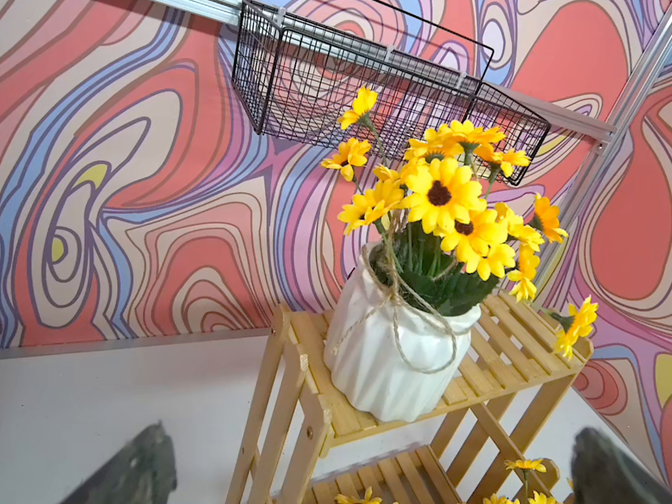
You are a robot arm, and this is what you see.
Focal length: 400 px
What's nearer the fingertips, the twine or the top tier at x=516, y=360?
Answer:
The twine.
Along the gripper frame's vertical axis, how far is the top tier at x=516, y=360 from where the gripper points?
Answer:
17.8 cm down.
